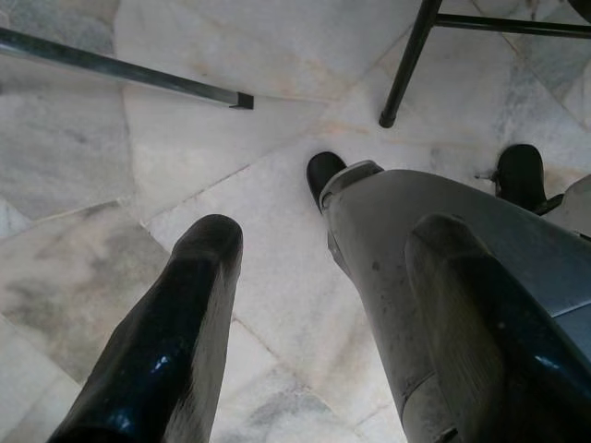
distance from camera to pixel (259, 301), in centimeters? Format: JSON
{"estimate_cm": 59.3}
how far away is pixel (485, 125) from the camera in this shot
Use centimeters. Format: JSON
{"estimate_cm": 56.3}
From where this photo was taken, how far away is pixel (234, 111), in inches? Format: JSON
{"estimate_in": 22.0}
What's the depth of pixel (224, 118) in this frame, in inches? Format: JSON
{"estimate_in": 22.1}
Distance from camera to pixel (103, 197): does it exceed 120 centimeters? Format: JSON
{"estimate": false}
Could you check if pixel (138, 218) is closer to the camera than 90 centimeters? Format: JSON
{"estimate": true}
